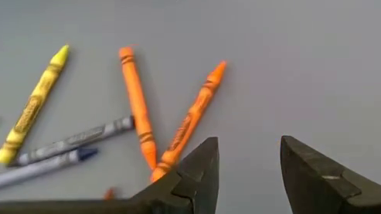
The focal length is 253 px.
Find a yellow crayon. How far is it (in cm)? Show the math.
Position in the image: (32, 105)
Edge pixels: (2, 163), (68, 45)
Span in the image = √((68 - 2)² + (163 - 45)²) = 135 px
True span ≈ 9.4 cm
Depth = focal length × true span / span in the image = 253 × 9.4 / 135 = 17.6 cm
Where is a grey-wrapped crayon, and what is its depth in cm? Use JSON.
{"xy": [75, 137], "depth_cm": 17.2}
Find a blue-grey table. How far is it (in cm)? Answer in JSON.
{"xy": [349, 57], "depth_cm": 17.8}
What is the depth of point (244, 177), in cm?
15.9
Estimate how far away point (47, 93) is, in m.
0.19
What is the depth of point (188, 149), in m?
0.17
